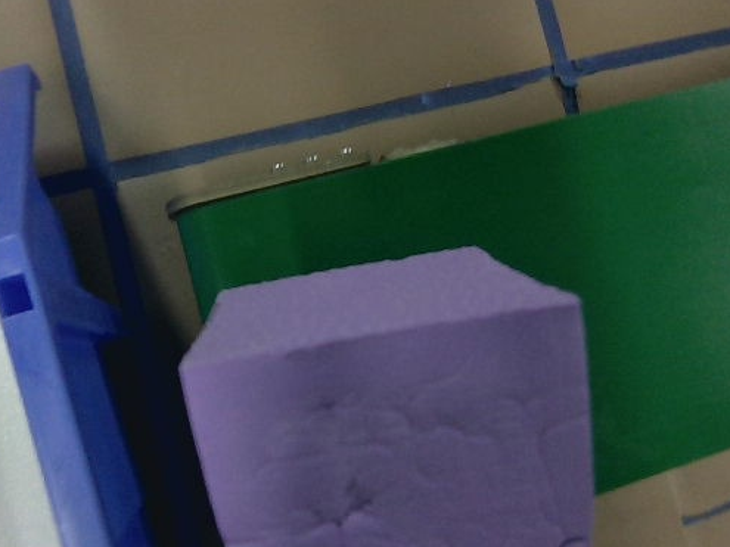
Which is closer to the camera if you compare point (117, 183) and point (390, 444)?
For point (117, 183) versus point (390, 444), closer to the camera is point (390, 444).

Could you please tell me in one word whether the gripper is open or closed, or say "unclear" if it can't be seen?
Unclear

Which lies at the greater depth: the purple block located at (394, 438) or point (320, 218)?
When the purple block located at (394, 438) and point (320, 218) are compared by camera distance, the farther is point (320, 218).

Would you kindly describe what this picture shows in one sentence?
A purple block with a creased front is seen close up in front of a large green object, with part of a blue plastic container on the left and a tan surface marked with blue lines behind.

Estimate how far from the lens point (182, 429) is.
Measured from the camera, point (182, 429) is 12.2 inches away.

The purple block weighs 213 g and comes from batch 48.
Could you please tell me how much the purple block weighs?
213 g

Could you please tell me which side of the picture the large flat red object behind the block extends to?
It's green, not red; it extends right.

